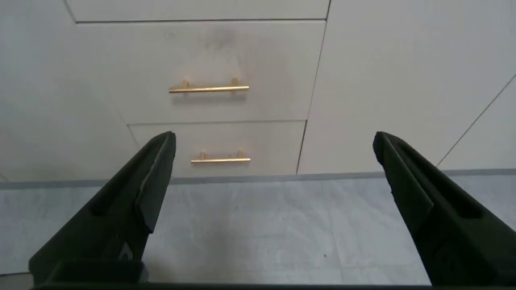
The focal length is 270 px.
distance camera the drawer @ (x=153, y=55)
Close to 17.6 in.

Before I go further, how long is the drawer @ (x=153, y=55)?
I'd guess 15.7 in.

